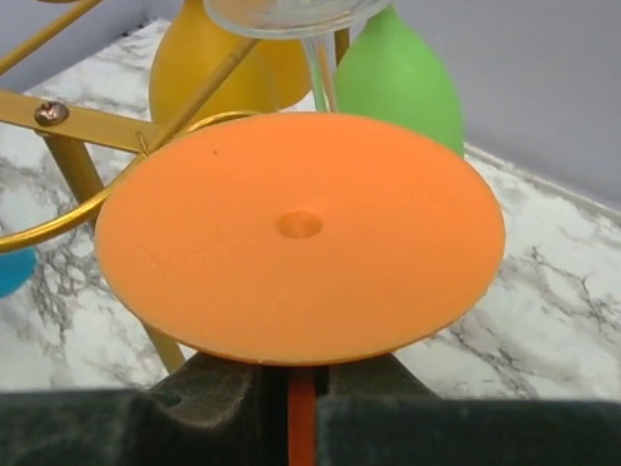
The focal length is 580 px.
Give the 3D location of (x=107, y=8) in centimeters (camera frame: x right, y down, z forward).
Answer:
(-30.4, -33.6, 86.5)

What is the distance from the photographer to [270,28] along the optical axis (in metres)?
0.175

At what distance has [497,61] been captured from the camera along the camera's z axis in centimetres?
56.5

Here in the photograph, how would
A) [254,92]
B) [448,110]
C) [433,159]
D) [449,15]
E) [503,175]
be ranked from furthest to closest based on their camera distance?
[503,175] → [449,15] → [254,92] → [448,110] → [433,159]

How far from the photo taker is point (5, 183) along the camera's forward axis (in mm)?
651

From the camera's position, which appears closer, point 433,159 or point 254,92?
point 433,159

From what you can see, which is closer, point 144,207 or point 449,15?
point 144,207

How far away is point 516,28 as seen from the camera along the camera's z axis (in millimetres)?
529

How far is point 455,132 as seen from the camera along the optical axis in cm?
32.4

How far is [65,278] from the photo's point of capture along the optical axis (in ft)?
1.830

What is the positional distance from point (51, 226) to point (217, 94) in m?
0.198

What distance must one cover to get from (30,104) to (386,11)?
0.176 meters

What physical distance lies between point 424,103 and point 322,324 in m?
0.234

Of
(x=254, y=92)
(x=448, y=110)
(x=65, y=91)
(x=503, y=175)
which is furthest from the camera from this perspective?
(x=65, y=91)

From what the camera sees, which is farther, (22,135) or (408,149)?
(22,135)

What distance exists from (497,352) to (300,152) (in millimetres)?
406

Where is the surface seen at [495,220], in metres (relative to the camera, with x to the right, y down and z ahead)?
(0.033, -0.002, 0.103)

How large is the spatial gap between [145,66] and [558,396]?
0.647 meters

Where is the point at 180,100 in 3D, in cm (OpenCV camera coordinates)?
(-7.3, -7.5, 32.7)

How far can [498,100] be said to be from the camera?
0.594 metres

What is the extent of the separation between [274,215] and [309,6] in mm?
100

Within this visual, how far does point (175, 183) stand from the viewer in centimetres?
11.4

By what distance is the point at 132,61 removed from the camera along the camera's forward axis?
0.803 metres
